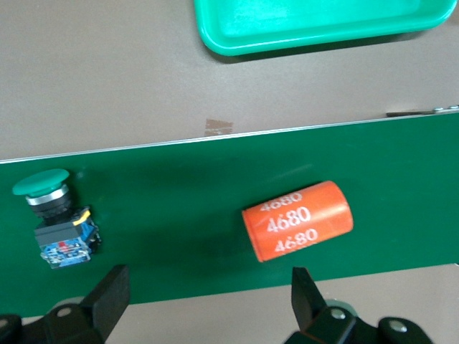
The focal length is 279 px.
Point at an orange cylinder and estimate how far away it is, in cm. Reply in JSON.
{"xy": [298, 221], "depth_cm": 21.2}
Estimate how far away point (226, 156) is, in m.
0.241
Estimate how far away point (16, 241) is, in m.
0.246
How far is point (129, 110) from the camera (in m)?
0.295
